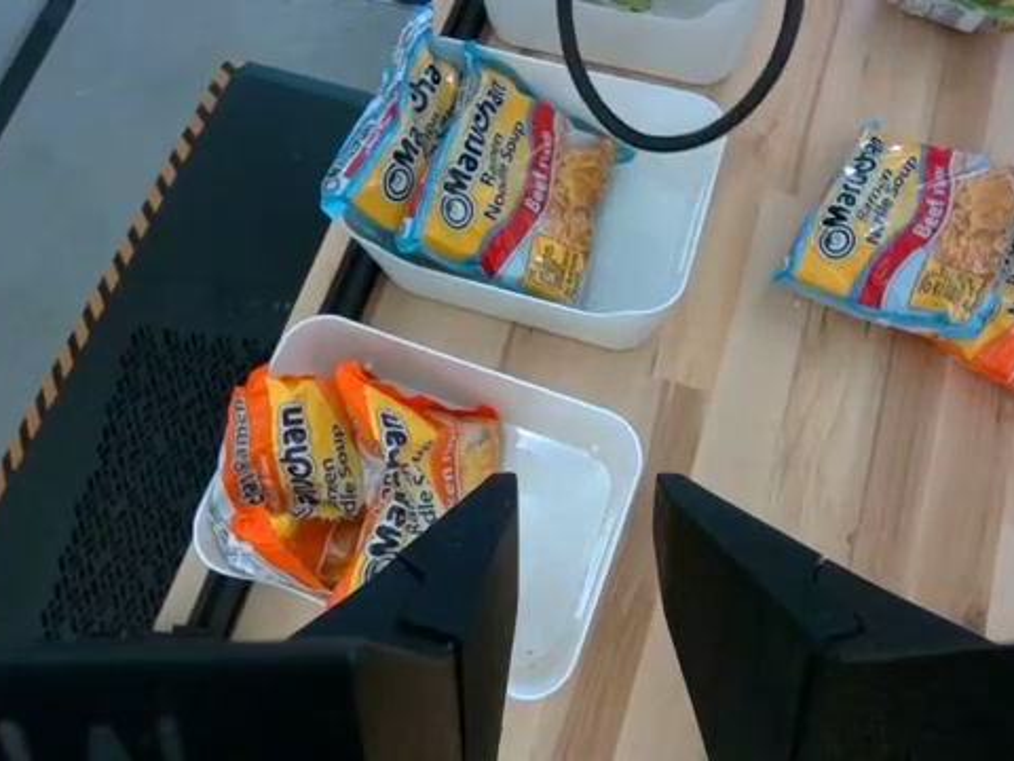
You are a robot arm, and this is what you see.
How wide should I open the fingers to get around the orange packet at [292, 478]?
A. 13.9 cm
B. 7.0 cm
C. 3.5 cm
B
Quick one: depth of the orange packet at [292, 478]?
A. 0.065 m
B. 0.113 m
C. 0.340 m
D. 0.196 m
C
